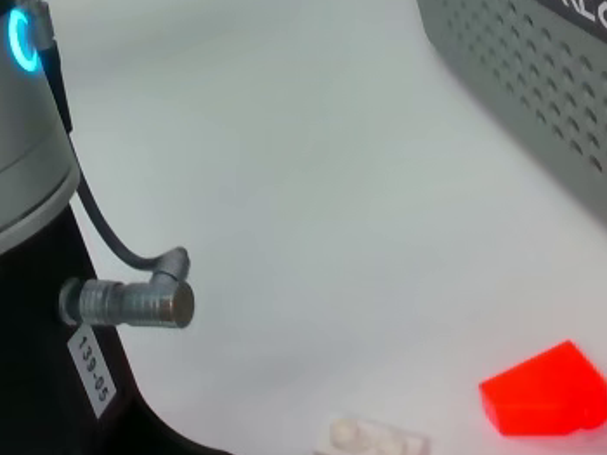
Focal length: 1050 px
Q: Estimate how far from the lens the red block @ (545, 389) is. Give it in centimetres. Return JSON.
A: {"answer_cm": 30.7}
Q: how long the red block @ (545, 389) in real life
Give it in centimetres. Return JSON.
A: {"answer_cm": 3.4}
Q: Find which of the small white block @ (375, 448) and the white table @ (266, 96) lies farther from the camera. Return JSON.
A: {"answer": "white table"}
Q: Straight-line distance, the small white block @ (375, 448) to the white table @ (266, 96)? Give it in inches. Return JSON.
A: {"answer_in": 7.8}
